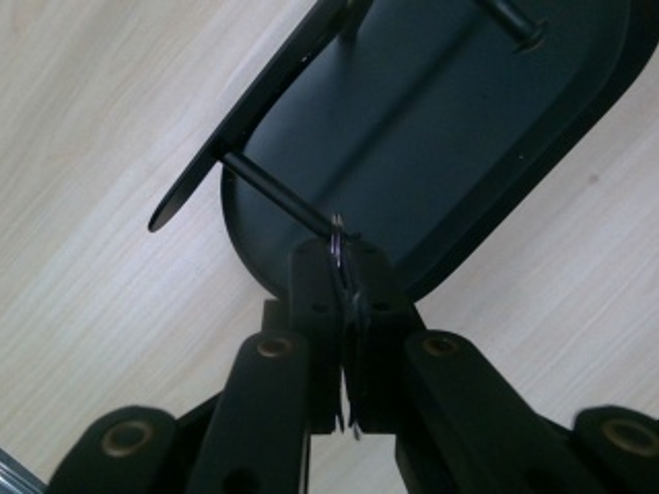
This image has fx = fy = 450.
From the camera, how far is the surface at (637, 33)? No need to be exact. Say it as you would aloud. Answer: Two hundred eighty-three millimetres
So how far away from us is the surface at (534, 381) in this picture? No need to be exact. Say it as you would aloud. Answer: Three hundred fourteen millimetres
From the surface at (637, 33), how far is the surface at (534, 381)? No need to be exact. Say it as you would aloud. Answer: Two hundred twenty-six millimetres
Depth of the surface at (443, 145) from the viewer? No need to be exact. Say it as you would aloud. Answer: Two hundred eighty-eight millimetres
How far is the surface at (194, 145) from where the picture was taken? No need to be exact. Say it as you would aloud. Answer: Two hundred seventy-seven millimetres
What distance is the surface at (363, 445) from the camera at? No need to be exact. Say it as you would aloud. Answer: Three hundred twelve millimetres
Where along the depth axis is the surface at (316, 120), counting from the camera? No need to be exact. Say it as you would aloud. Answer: Two hundred seventy-nine millimetres
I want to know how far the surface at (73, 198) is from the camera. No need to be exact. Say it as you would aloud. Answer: Two hundred seventy-five millimetres
